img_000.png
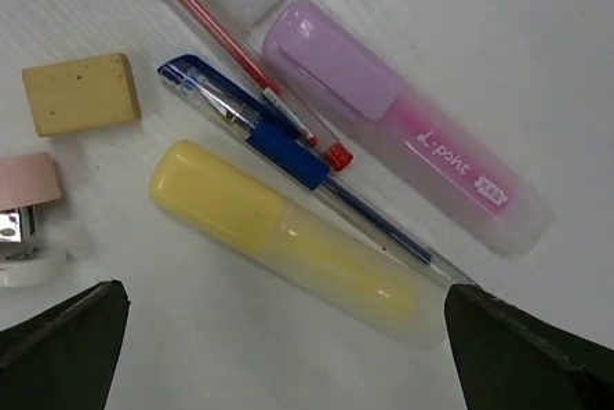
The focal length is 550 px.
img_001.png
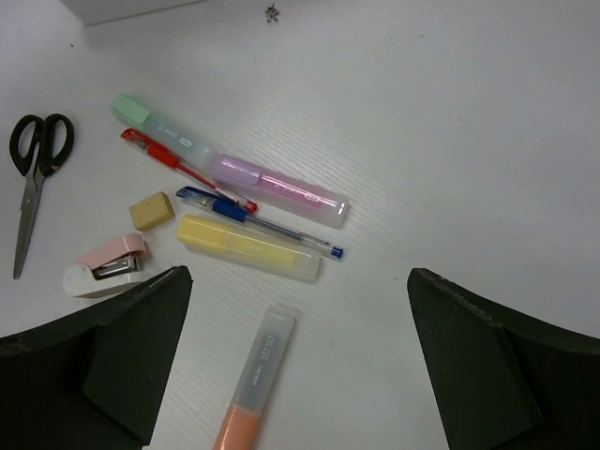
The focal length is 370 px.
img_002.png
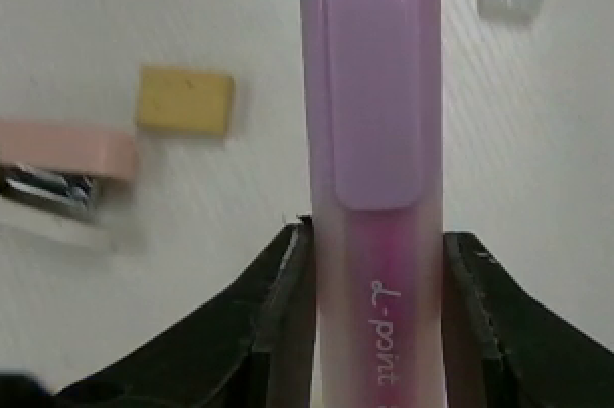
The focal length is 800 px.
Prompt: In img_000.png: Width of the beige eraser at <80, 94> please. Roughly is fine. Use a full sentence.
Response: From the image, the width of the beige eraser at <80, 94> is estimated at 2 cm.

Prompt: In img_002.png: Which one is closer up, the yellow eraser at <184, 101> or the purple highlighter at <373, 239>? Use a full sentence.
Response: Of the yellow eraser at <184, 101> and the purple highlighter at <373, 239>, the shallower in depth is the purple highlighter.

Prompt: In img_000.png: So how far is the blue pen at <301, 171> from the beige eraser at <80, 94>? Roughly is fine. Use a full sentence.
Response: Measured point to point, the blue pen at <301, 171> and the beige eraser at <80, 94> are 8 cm apart.

